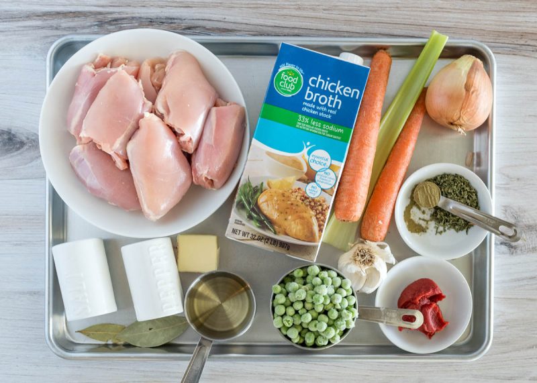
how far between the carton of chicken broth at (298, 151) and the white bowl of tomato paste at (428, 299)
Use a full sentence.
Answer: The white bowl of tomato paste at (428, 299) lies at a distance from the carton of chicken broth at (298, 151) of about 199 millimeters.
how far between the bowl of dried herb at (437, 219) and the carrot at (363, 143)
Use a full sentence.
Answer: The carrot at (363, 143) lies at a distance from the bowl of dried herb at (437, 219) of about 110 millimeters.
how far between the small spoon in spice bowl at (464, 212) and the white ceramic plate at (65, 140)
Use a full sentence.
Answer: The white ceramic plate at (65, 140) lies at a distance from the small spoon in spice bowl at (464, 212) of about 400 millimeters.
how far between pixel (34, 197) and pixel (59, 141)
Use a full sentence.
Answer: Pixel (59, 141) lies at a distance from pixel (34, 197) of about 88 millimeters.
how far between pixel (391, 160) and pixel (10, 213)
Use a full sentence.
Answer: Pixel (10, 213) lies at a distance from pixel (391, 160) of about 401 millimeters.
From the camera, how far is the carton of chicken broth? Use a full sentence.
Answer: The distance from the camera to the carton of chicken broth is 700 millimeters.
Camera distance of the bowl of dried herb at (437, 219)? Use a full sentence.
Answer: Looking through the camera, the bowl of dried herb at (437, 219) is about 751 millimeters away.
